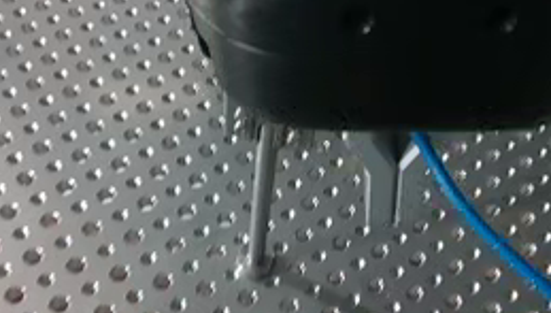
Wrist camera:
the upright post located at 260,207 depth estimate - 273 mm
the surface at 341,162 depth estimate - 359 mm
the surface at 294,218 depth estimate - 336 mm
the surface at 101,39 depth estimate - 399 mm
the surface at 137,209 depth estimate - 332 mm
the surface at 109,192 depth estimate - 339 mm
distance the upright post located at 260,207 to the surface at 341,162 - 98 mm
